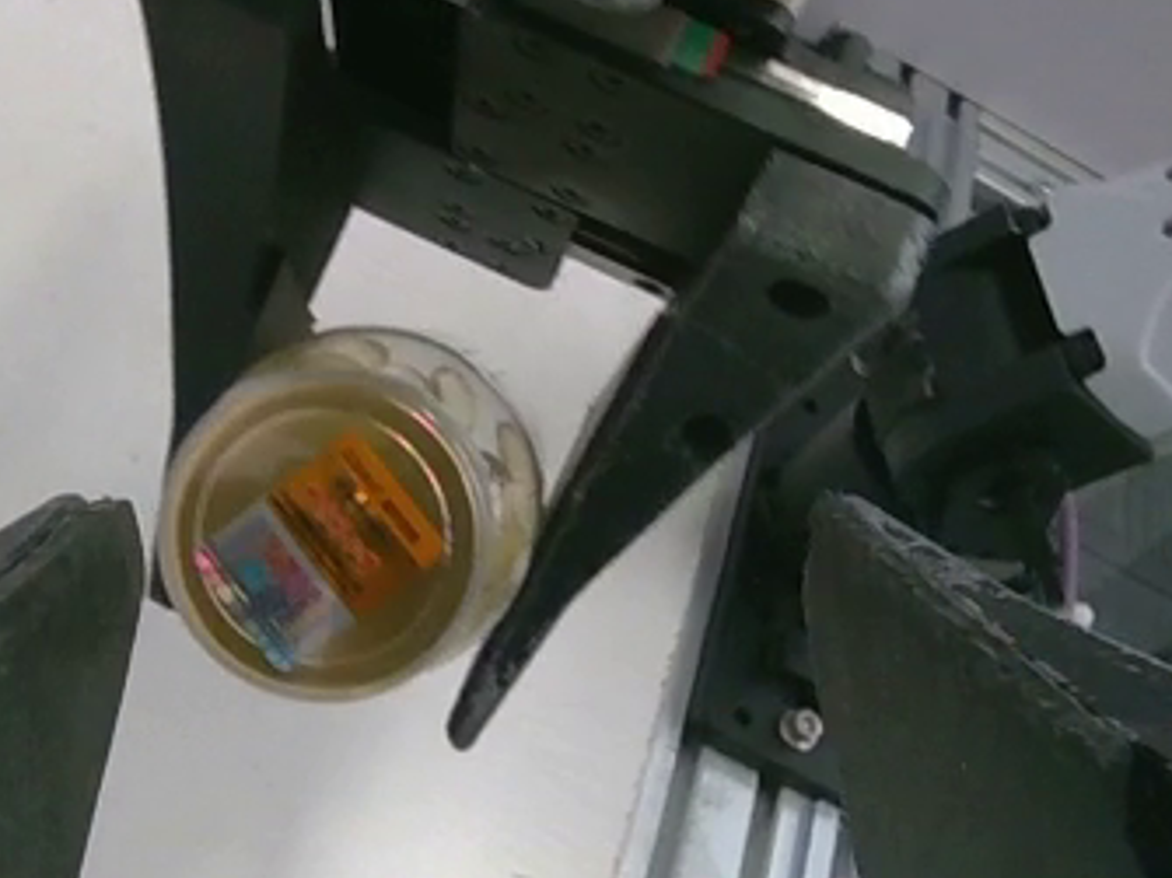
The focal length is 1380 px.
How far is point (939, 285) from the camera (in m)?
0.410
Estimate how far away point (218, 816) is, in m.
0.371
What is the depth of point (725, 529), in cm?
49.3
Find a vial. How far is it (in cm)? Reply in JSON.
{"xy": [348, 515], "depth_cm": 16.1}
